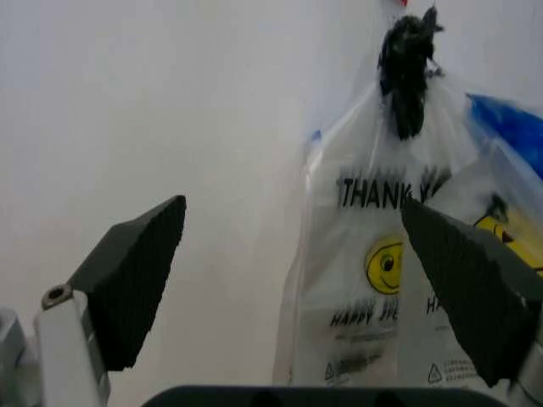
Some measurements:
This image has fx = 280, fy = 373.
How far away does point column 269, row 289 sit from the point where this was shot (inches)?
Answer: 17.1 in
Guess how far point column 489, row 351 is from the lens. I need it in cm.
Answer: 8.0 cm
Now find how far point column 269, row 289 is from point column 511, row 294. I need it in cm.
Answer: 37.5 cm
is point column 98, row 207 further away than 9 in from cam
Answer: yes
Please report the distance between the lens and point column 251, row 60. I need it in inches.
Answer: 15.2 in
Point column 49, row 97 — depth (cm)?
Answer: 34.9 cm
